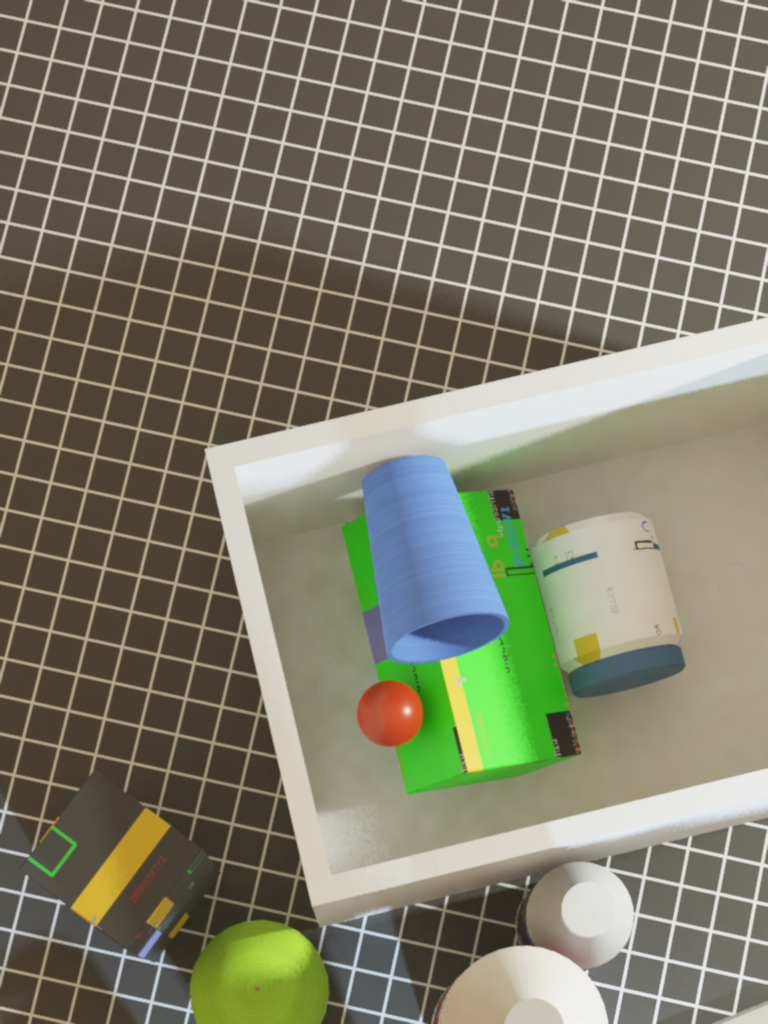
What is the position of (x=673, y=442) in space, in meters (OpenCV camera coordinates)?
(0.187, -0.045, 1.619)

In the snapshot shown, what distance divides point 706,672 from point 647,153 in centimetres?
35.1

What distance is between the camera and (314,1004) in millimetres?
1493

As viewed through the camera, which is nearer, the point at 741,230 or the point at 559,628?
the point at 559,628

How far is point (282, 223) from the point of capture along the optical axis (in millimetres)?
1662

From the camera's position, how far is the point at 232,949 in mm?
1492

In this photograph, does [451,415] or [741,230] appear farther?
[741,230]

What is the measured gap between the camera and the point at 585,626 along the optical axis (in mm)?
1529

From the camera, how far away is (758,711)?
1.59m

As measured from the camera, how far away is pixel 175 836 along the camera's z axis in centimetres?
139.2

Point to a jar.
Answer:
(609, 604)

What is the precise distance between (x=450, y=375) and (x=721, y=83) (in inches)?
10.77

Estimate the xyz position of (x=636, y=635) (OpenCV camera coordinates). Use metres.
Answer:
(0.153, 0.075, 1.522)

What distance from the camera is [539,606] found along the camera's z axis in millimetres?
1555

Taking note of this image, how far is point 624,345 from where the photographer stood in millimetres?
1645

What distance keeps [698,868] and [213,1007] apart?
1.044 feet

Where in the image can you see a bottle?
(577, 914)

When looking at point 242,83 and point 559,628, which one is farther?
point 242,83

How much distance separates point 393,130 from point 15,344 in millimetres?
289
